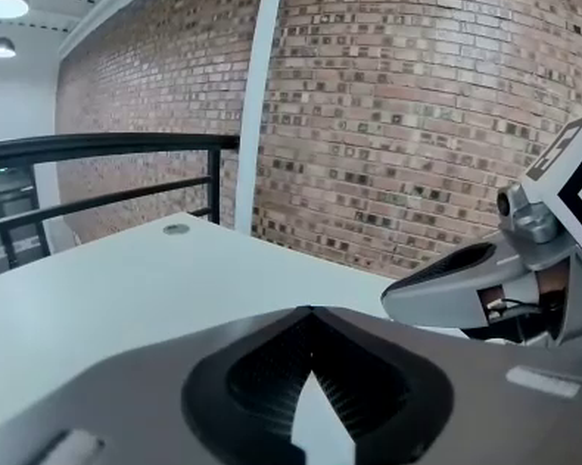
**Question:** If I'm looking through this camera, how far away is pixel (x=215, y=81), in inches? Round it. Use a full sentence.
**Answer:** Pixel (x=215, y=81) sits 46 inches from the camera.

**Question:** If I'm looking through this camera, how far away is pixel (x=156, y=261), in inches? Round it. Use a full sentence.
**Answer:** Pixel (x=156, y=261) sits 16 inches from the camera.

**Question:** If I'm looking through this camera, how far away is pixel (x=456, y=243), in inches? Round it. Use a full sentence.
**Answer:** Pixel (x=456, y=243) sits 35 inches from the camera.

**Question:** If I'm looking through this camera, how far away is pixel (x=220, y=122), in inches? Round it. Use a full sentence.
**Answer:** Pixel (x=220, y=122) sits 49 inches from the camera.

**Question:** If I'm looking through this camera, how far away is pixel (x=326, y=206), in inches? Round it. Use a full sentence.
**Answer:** Pixel (x=326, y=206) sits 44 inches from the camera.

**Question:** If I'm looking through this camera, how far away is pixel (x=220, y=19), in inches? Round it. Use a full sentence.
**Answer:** Pixel (x=220, y=19) sits 40 inches from the camera.

